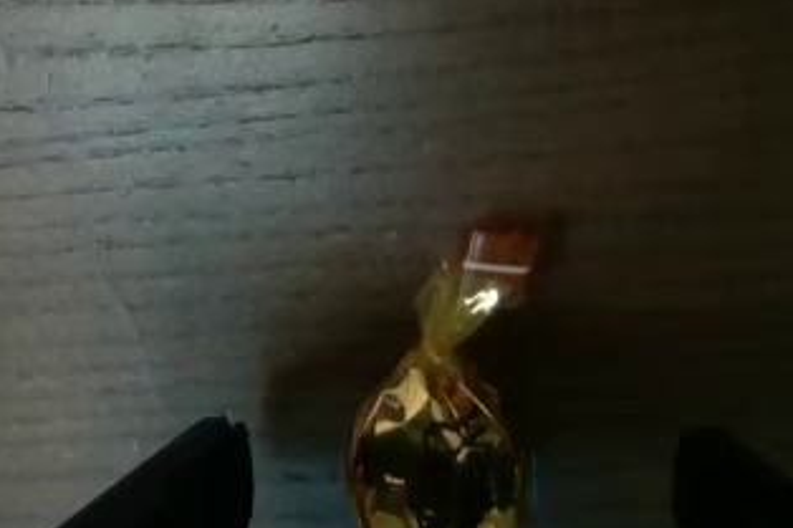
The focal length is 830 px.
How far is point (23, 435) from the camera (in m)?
0.105
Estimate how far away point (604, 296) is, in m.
0.101
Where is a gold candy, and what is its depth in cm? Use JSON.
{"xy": [433, 453], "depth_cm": 8.5}
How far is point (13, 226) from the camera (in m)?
0.099
